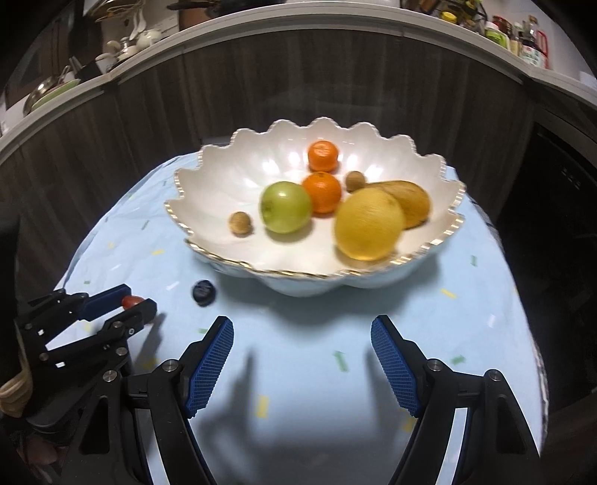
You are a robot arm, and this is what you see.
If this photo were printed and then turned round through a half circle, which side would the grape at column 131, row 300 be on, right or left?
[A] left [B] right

[B] right

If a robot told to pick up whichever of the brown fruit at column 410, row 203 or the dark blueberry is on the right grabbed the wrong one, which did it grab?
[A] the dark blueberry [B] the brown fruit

[A] the dark blueberry

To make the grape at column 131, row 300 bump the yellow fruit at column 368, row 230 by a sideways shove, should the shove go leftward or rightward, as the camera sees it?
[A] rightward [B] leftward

[A] rightward

